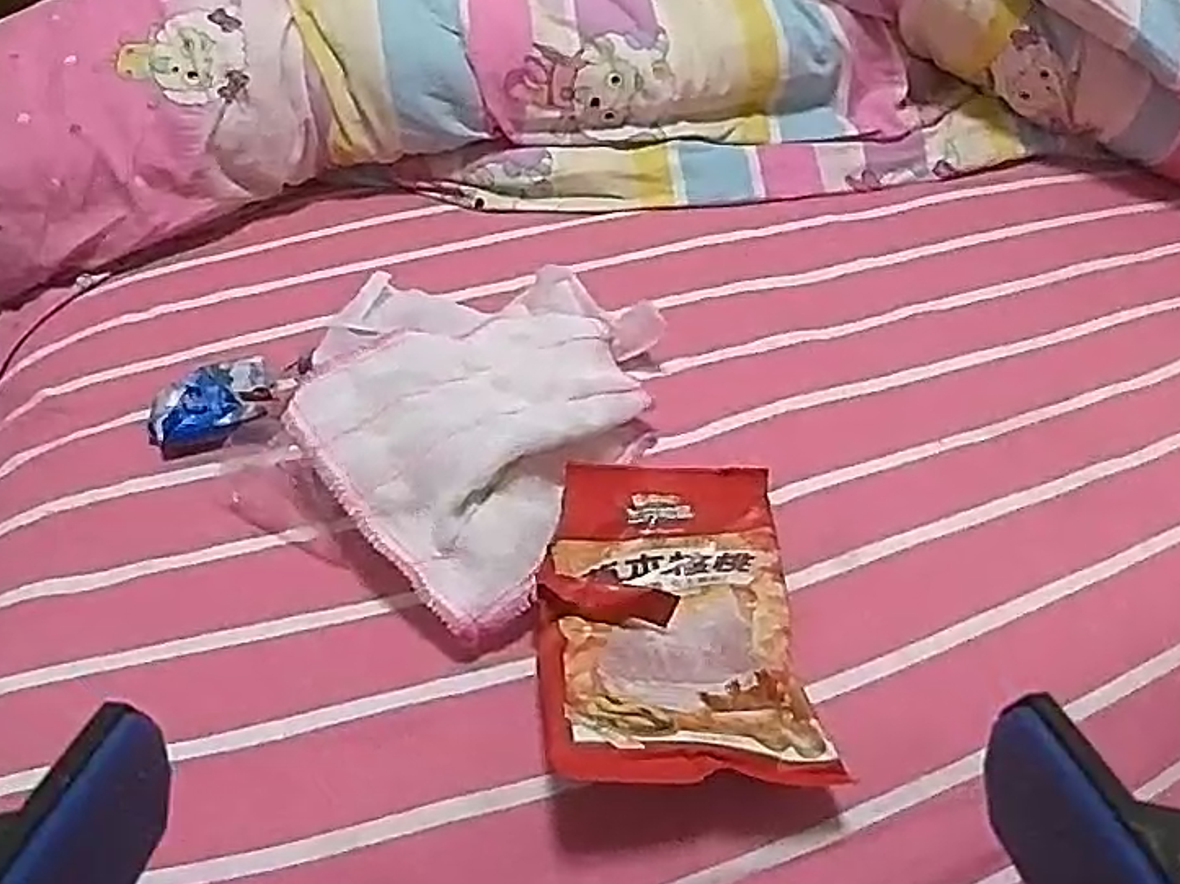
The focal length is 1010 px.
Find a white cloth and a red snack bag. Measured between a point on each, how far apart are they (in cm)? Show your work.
White cloth: pixel (441, 421), depth: about 53.4 cm
Red snack bag: pixel (668, 679), depth: about 46.1 cm
Difference across the image: about 16.7 cm
Depth difference = 53.4 - 46.1 = 7.3 cm
Total distance = sqrt(difference across the image^2 + depth difference^2) = sqrt(16.7^2 + 7.3^2) = 18.2 cm
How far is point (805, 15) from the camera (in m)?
0.817
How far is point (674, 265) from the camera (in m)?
0.756
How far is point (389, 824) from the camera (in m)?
0.428
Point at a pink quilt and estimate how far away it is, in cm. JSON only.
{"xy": [1122, 442], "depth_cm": 58.8}
